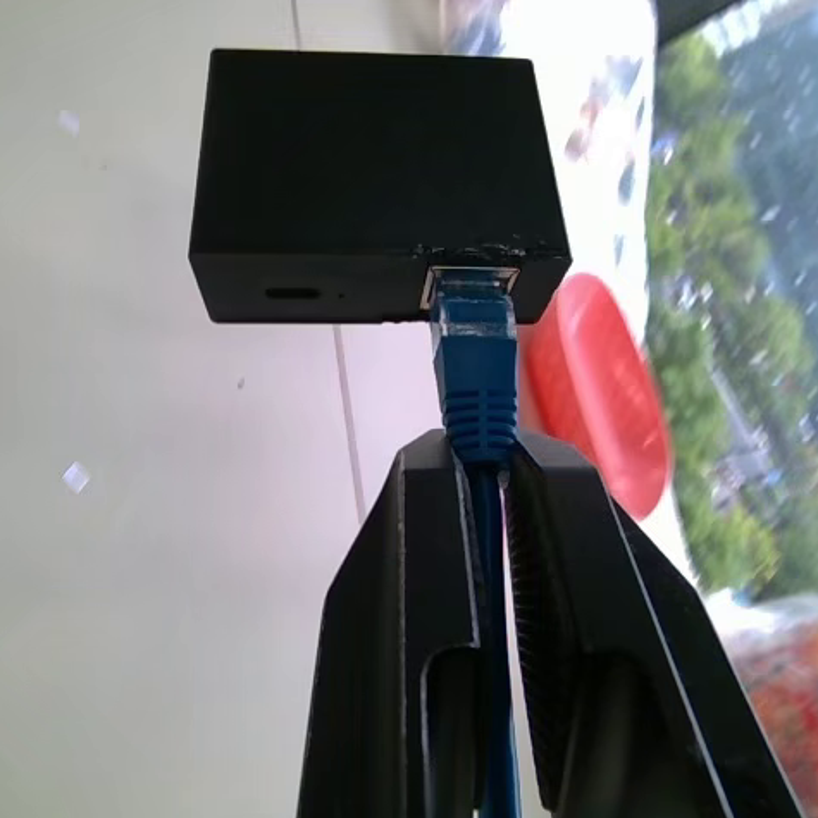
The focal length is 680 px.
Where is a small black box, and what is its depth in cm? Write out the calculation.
Position in the image: (357, 173)
Opposite edges: (197, 184), (557, 196)
Size in the image = sqrt((557 - 197)**2 + (196 - 184)**2) = 360 px
Real size ~ 5.7 cm
Distance = focal length * real size / size in the image = 680 * 5.7 / 360 = 10.8 cm
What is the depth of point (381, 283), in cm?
10.9
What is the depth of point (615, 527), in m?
0.069
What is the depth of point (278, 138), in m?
0.108
